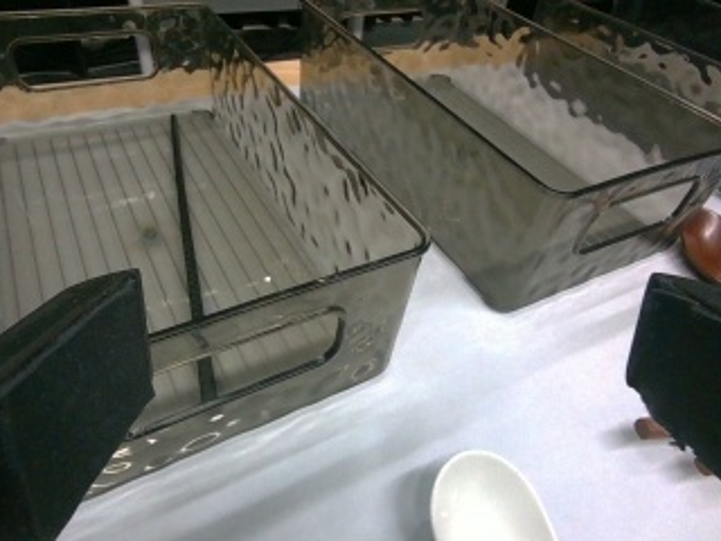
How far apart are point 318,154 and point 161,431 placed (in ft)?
0.446

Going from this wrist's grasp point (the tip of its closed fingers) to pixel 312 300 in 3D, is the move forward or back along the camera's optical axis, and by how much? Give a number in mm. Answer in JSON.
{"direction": "forward", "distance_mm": 39}

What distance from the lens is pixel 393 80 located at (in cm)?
27.6

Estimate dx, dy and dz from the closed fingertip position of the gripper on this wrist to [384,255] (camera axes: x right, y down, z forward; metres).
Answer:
(0.004, -0.014, 0.088)

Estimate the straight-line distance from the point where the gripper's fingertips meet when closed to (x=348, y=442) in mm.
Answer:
103

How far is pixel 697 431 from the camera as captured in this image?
0.243 feet

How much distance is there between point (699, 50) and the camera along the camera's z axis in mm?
483

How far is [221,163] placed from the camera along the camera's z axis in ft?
1.035

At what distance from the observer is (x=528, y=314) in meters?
0.259

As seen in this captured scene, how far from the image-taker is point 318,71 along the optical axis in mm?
352

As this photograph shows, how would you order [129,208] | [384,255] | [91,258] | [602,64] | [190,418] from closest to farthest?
[190,418] → [384,255] → [91,258] → [129,208] → [602,64]

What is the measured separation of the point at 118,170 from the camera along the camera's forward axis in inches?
11.78

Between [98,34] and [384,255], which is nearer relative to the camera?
[384,255]

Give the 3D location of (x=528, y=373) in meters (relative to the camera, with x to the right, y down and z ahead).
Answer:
(0.079, 0.048, 0.232)

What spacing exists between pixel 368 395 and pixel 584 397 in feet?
0.328

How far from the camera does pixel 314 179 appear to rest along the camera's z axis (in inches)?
9.48

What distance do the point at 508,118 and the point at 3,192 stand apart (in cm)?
36.4

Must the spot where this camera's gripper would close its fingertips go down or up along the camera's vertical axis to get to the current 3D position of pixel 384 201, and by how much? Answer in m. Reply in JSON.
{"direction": "up", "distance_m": 0.034}

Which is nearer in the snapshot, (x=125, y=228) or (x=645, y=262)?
(x=125, y=228)

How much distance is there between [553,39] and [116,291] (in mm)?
369

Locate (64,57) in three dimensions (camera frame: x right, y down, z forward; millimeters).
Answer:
(-920, -662, 1475)

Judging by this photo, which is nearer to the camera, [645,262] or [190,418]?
[190,418]

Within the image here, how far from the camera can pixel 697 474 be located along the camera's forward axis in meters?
0.207

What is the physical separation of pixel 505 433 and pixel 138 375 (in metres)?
0.169

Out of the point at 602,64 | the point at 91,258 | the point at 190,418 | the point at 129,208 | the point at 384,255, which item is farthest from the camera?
the point at 602,64

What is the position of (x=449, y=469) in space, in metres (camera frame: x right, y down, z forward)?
(0.031, 0.069, 0.170)
